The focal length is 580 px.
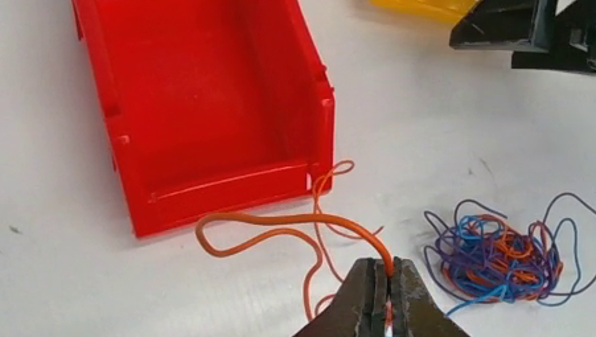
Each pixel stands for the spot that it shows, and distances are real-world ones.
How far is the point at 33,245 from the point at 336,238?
0.176 metres

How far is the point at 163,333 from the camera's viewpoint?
343 millimetres

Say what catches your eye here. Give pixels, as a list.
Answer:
- loose strands [291,220]

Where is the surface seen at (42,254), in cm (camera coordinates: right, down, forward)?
(-14.0, 4.8, 34.4)

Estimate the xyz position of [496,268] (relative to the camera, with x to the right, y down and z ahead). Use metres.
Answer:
(0.140, 0.071, 0.387)

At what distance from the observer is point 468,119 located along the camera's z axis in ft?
1.452

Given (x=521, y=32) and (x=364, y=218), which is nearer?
(x=521, y=32)

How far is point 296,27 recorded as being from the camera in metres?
0.342

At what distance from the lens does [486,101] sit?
0.453m

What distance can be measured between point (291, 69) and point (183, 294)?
0.491 ft

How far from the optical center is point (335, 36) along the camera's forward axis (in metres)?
0.439

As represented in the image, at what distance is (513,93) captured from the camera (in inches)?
18.21

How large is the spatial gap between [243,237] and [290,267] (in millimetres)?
35

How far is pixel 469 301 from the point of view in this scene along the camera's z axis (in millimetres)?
391

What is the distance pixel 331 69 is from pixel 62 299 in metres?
0.230

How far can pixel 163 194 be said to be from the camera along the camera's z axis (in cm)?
32.5

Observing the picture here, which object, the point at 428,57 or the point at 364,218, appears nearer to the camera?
the point at 364,218

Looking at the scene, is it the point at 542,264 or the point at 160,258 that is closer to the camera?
the point at 160,258
